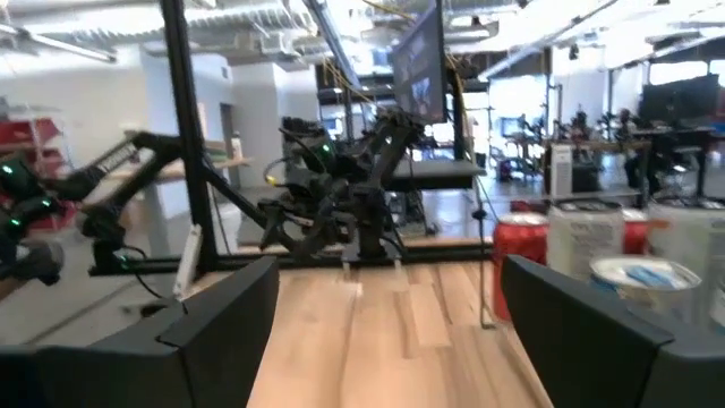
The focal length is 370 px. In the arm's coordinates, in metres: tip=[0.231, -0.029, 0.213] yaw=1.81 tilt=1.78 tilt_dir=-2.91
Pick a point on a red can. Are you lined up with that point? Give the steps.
Red can: pixel (521, 237)
Where the gripper would land if it went straight down: below the image
Error right in the image: about 0.161 m
Error up in the image: about 0.285 m
Image right, in the arm's axes = (cos(yaw), sin(yaw)) = (cos(1.81), sin(1.81)) = (-0.237, 0.972)
Image up, in the arm's axes = (-sin(yaw), cos(yaw)) = (-0.972, -0.237)
Move = error right * image right + error up * image up = 0.161 * (-0.237, 0.972) + 0.285 * (-0.972, -0.237) = (-0.315, 0.089) m
Target = tip + move = (0.231, -0.029) + (-0.315, 0.089) = (-0.084, 0.060) m
Length of the move = sqrt((-0.315)^2 + 0.089^2) = 0.327 m
Lined up (within 0.02 m)? 0.327 >= 0.02, so no
